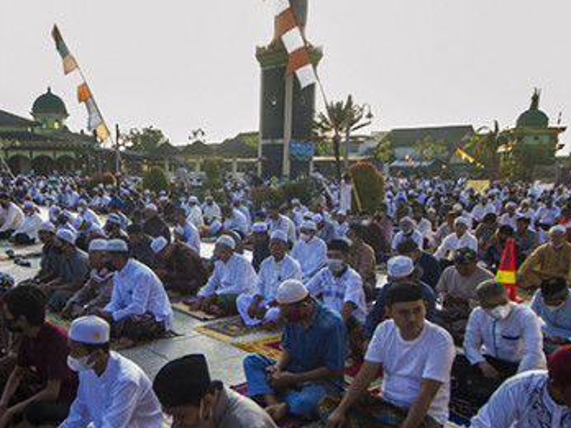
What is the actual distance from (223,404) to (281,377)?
1.60 m

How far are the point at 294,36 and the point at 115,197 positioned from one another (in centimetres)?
986

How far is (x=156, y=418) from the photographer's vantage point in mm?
2962

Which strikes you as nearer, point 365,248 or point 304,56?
point 365,248

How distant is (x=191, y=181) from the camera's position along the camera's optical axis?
39723 mm

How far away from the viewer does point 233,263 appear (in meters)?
6.94

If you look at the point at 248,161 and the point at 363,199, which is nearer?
the point at 363,199

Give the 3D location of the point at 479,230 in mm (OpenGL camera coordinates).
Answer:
(3802, -384, -11289)

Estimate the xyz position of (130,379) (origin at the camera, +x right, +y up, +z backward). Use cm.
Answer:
(-84, -90, -274)

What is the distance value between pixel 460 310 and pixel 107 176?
80.2 ft

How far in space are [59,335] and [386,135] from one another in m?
73.6

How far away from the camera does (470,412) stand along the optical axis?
4285mm

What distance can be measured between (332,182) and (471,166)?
2146 cm

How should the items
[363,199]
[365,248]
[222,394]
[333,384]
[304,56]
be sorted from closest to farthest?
[222,394]
[333,384]
[365,248]
[304,56]
[363,199]

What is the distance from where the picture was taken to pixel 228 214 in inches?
671

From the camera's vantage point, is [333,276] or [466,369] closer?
[466,369]

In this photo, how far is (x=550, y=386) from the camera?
2742mm

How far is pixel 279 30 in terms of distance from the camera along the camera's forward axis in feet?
35.8

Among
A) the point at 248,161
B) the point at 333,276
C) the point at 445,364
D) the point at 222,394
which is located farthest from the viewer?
the point at 248,161

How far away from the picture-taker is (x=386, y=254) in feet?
35.9

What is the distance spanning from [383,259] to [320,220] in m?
2.08

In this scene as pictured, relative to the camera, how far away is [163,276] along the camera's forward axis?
26.6ft

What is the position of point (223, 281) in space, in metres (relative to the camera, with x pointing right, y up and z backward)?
(-0.84, -0.90, -6.98)
